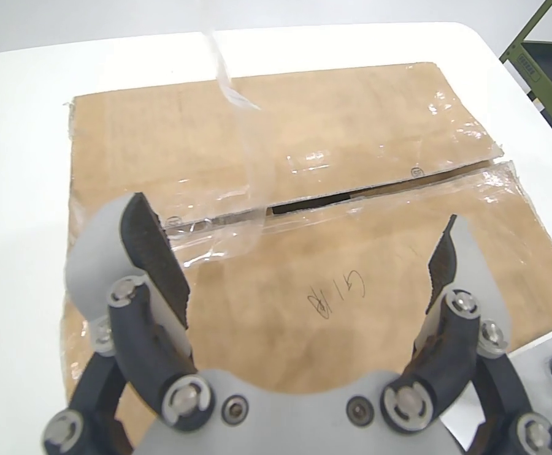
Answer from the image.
**Question:** For this image, determine the depth of point (x=108, y=18). No need to be exact.
**Answer:** Around 136 centimetres

**Question:** camera distance: point (x=430, y=87) less than point (x=200, y=324)? Yes or no?
**Answer:** No

**Question:** Which of point (x=159, y=266) and point (x=551, y=326) is the camera farther from?
**Answer:** Point (x=551, y=326)

**Question:** distance from point (x=425, y=125) to point (x=188, y=85)? No need to be exact.
**Answer:** Around 19 centimetres

**Question:** How far apart, point to point, are point (x=108, y=18) and point (x=551, y=326)? No need to be exact.
**Answer:** Around 190 centimetres

**Question:** How far is point (x=188, y=85) from where the picture was taken? No need to be exact.
**Answer:** Around 22 centimetres

